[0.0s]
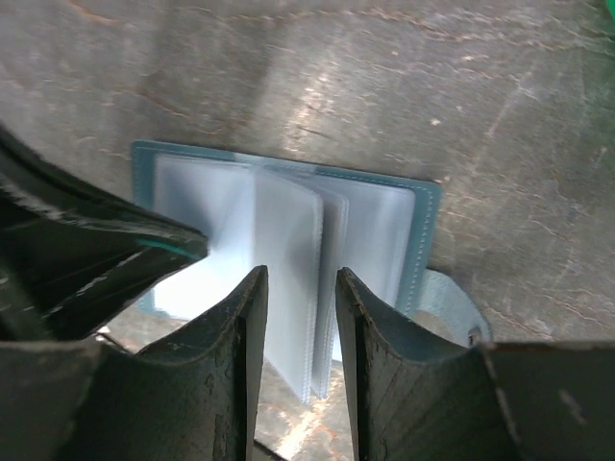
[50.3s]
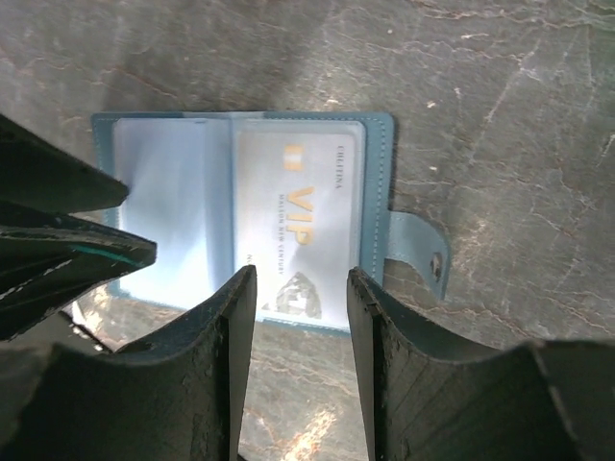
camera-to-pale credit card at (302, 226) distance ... 172 mm
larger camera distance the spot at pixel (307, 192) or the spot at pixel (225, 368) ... the spot at pixel (307, 192)
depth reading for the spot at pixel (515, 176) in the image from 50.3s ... 149 mm
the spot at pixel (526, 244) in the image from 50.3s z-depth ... 153 mm
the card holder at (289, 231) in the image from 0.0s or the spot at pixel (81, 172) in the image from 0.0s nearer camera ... the card holder at (289, 231) in the image from 0.0s
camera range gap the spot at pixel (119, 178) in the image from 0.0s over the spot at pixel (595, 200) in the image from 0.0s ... 62 mm
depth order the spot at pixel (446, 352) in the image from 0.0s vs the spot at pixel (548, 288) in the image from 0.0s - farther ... the spot at pixel (548, 288) in the image from 0.0s
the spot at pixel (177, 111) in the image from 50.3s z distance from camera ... 188 mm
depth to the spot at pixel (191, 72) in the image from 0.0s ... 187 mm
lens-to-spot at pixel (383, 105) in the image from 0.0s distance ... 167 mm
